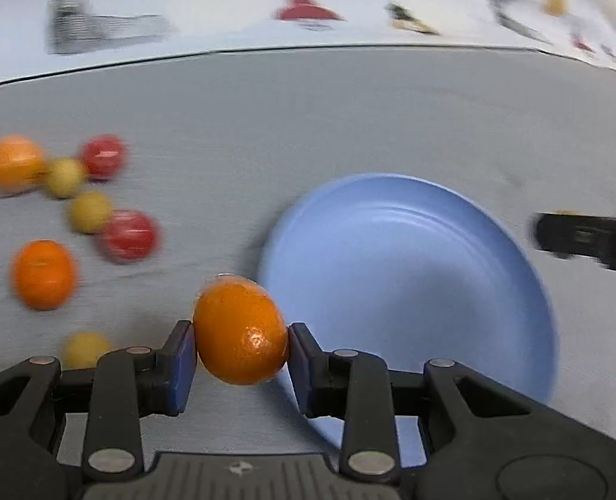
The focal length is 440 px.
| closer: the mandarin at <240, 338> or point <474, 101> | the mandarin at <240, 338> |
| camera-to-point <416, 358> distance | 10 in |
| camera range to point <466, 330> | 11 in |
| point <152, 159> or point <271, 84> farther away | point <271, 84> |
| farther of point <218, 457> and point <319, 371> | point <319, 371> |
